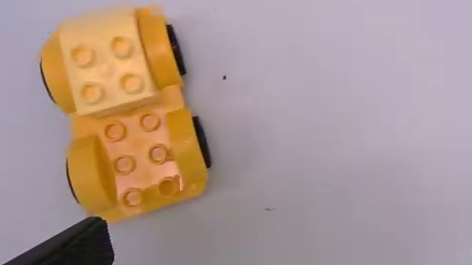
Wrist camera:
measured fingertip distance to the pale yellow block @ column 108, row 73: 109 mm
